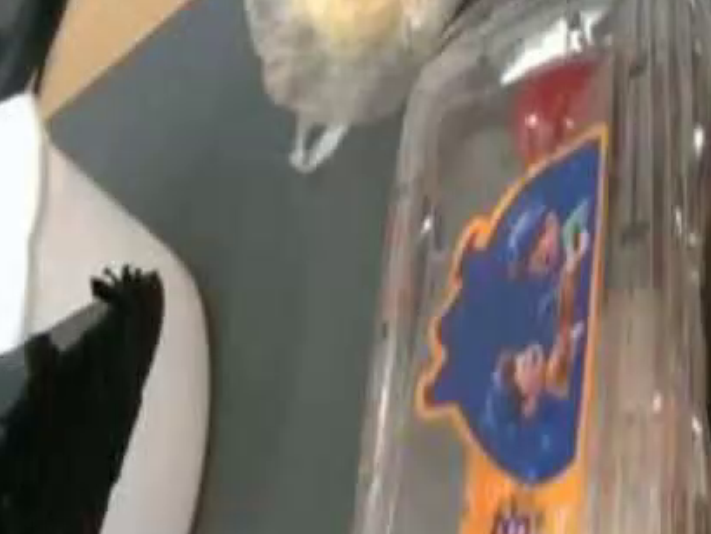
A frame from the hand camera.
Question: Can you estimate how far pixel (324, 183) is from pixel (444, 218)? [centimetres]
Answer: It comes to 12.5 cm.

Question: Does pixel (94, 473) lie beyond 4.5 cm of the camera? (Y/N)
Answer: Y

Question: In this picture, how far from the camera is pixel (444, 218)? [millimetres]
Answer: About 246 mm from the camera.

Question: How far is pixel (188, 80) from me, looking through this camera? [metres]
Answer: About 0.504 m from the camera.

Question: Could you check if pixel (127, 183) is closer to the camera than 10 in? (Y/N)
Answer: N

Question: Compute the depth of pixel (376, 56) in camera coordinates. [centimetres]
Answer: 33.1 cm.

